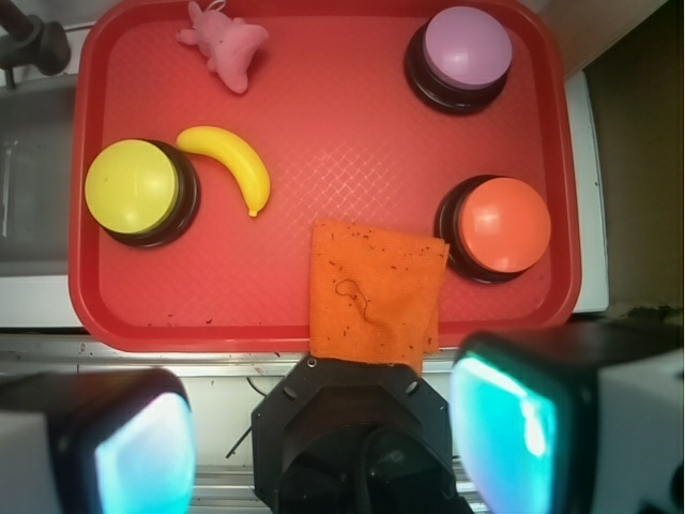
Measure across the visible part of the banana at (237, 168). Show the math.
Actual size: about 8.0 cm
Endpoints: (194, 127), (268, 198)
Size in the image = sqrt((268 - 194)^2 + (198 - 127)^2) = 103 px
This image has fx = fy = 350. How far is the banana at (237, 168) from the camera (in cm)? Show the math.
Distance = focal length * actual size / size in the image = 350 * 8.0 / 103 = 27.2 cm
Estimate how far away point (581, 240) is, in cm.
30.1
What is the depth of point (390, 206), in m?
0.291
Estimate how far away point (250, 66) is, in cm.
29.1
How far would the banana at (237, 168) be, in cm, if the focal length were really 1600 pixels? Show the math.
Distance = focal length * actual size / size in the image = 1600 * 8.0 / 103 = 124.3 cm
